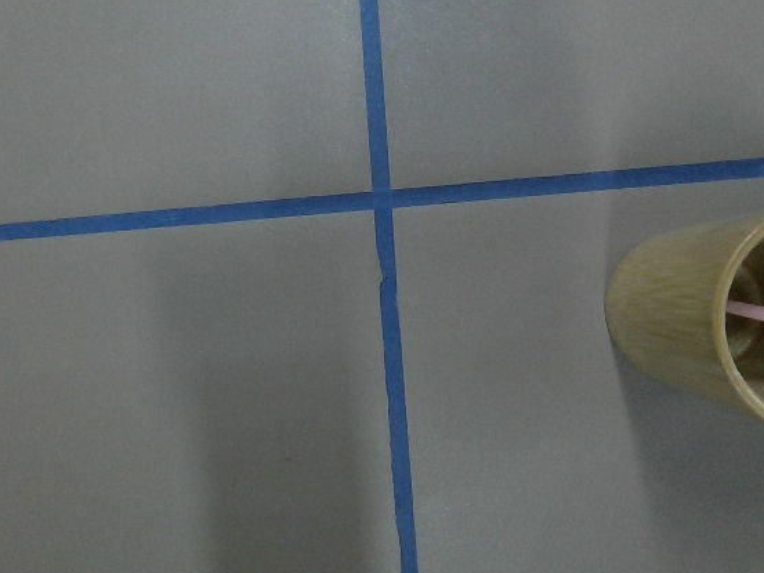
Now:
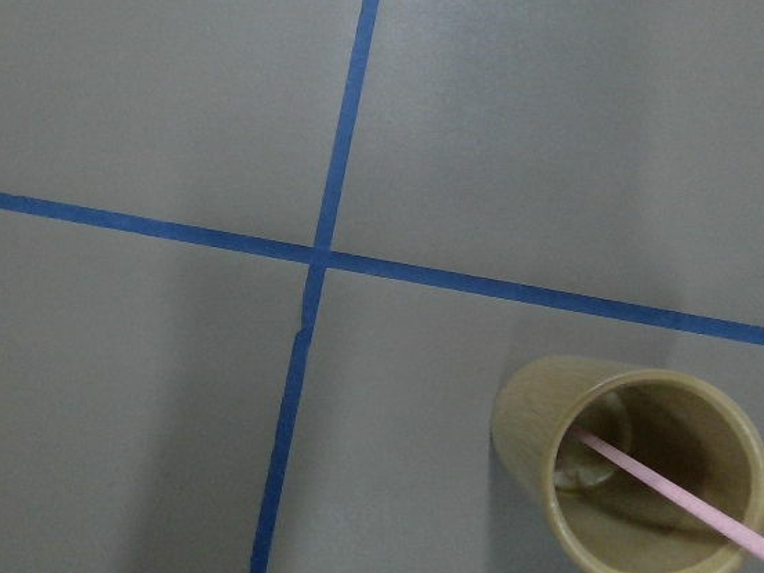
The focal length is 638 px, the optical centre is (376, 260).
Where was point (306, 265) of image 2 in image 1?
[370, 212]
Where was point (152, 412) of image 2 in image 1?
[255, 402]
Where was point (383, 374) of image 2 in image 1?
[481, 303]
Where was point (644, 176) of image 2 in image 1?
[703, 21]
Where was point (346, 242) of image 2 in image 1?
[405, 177]
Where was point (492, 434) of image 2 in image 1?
[613, 333]
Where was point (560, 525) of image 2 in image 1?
[749, 392]
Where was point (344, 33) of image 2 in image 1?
out of view
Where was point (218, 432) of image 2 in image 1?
[328, 405]
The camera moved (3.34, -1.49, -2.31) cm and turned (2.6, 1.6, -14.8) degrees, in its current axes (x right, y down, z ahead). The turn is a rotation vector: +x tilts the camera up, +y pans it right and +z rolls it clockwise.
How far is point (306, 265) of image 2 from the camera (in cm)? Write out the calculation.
Match in image 1: (370, 212)
Lens distortion: small
With the camera's turn undone = (370, 212) rotated by (-2.6, -1.6, 14.8) degrees = (361, 238)
Shift in x = 361 − 306 = 55 px
Pixels from centre = 361 − 376 = -15 px
Depth = (focal length × move right − pixels from centre × move ahead) ÷ shift = (638 × 3.34 − (-15) × (-2.31)) ÷ 55 = (2130.92 − 34.65) ÷ 55 = 2096.27 ÷ 55 = 38.1 cm
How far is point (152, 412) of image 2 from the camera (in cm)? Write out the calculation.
Match in image 1: (255, 402)
Lens distortion: small
With the camera's turn undone = (255, 402) rotated by (-2.6, -1.6, 14.8) degrees = (199, 395)
Shift in x = 199 − 152 = 47 px
Pixels from centre = 199 − 376 = -177 px
Depth = (focal length × move right − pixels from centre × move ahead) ÷ shift = (638 × 3.34 − (-177) × (-2.31)) ÷ 47 = (2130.92 − 408.87) ÷ 47 = 1722.05 ÷ 47 = 36.6 cm
